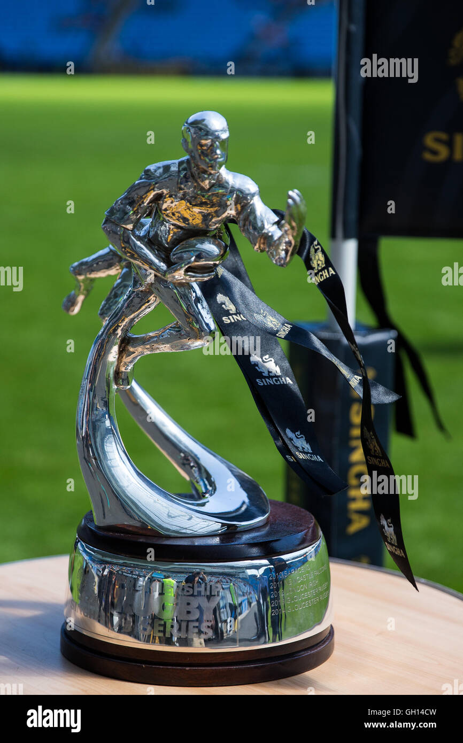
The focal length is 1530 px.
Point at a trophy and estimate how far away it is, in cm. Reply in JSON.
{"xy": [226, 526], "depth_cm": 124.9}
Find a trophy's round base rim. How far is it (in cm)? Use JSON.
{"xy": [199, 670], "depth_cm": 120.1}
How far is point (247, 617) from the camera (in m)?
1.206
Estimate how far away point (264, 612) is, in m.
1.212
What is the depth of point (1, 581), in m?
1.415
